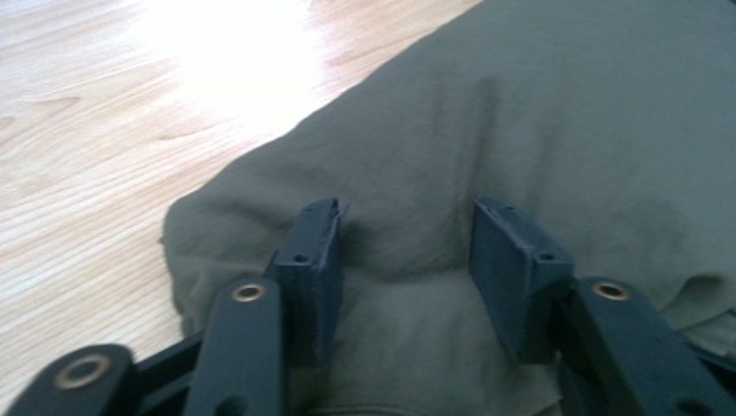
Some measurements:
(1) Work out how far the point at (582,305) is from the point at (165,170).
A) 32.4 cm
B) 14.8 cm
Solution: B) 14.8 cm
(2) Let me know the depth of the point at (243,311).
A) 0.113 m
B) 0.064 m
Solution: B) 0.064 m
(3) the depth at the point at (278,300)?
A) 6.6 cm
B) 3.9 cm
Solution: A) 6.6 cm
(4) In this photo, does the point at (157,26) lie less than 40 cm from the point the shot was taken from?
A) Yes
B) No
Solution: A) Yes
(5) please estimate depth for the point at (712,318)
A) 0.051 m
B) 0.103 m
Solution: B) 0.103 m
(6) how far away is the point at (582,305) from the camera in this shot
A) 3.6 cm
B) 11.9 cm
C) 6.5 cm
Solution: C) 6.5 cm
